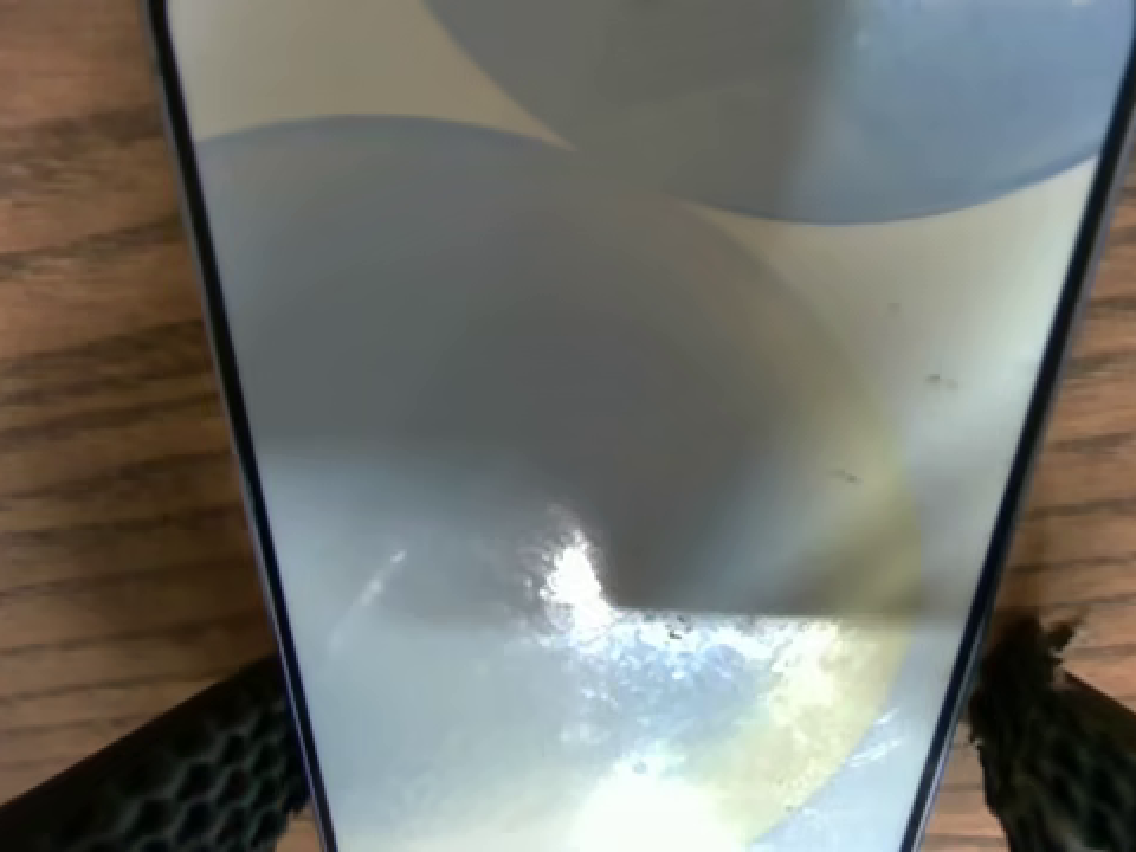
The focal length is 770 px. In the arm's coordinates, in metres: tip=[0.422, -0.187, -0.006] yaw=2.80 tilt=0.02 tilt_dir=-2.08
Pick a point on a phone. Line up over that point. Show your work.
Phone: pixel (647, 252)
Where the gripper would land: (612, 699)
Error right in the picture: about 0.003 m
Error up in the picture: about 0.056 m
Picture right, in the arm's axes = (cos(yaw), sin(yaw)) = (cos(2.80), sin(2.80)) = (-0.942, 0.335)
Picture up, in the arm's axes = (-sin(yaw), cos(yaw)) = (-0.335, -0.942)
Move = error right * picture right + error up * picture up = 0.003 * (-0.942, 0.335) + 0.056 * (-0.335, -0.942) = (-0.022, -0.052) m
Target = tip + move = (0.422, -0.187) + (-0.022, -0.052) = (0.400, -0.239) m
Length of the move = sqrt((-0.022)^2 + (-0.052)^2) = 0.056 m
Already lined up (within 0.02 m)? 0.056 >= 0.02, so no
